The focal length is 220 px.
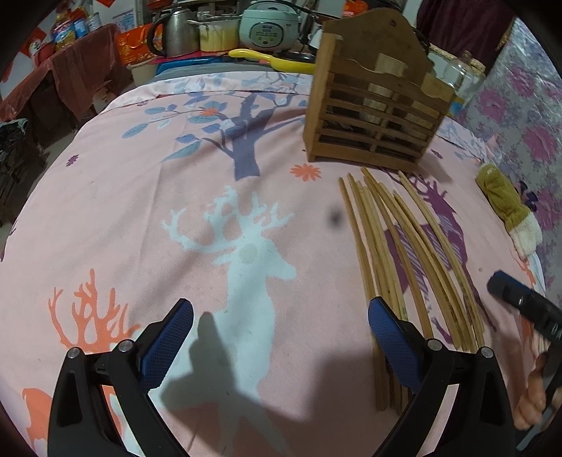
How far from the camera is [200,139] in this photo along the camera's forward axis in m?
0.211

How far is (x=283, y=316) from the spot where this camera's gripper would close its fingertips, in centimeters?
1.4

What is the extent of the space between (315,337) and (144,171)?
0.216 meters

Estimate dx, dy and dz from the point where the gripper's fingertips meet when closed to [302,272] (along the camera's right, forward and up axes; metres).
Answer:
(0.015, 0.019, 0.011)

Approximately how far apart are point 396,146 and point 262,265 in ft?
0.640

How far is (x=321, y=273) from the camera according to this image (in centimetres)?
15.1

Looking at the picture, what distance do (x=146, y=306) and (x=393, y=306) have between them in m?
0.175

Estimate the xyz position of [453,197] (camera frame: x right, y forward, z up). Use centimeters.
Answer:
(24.4, 23.2, 5.9)

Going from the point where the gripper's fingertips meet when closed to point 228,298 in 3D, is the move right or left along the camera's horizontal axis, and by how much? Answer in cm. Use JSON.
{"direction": "left", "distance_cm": 3.5}

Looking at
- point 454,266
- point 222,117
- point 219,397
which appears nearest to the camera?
point 219,397

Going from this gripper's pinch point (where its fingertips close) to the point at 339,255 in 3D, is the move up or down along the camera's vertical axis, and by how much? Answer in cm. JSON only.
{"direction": "up", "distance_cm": 2.2}

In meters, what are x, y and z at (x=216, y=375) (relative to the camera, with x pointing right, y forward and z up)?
(-0.039, 0.105, -0.081)

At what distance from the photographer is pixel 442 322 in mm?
140

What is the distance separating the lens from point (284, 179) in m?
0.197

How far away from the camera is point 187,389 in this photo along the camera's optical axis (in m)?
0.097

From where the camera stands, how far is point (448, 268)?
170mm

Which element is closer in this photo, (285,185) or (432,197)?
(285,185)

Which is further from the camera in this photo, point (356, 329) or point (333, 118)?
point (333, 118)

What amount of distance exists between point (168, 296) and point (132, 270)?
1.46 inches

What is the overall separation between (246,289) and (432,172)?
30.3cm

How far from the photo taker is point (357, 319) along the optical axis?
13.7 centimetres

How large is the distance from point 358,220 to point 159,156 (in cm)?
21.4

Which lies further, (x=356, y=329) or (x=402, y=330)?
(x=356, y=329)

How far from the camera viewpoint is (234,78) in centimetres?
32.4

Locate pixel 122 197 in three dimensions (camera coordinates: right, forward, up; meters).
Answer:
(-0.151, 0.161, 0.039)

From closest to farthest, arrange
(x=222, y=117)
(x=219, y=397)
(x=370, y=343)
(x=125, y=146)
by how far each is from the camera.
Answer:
(x=219, y=397) < (x=370, y=343) < (x=125, y=146) < (x=222, y=117)

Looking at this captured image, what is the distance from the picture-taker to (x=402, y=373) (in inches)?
2.60
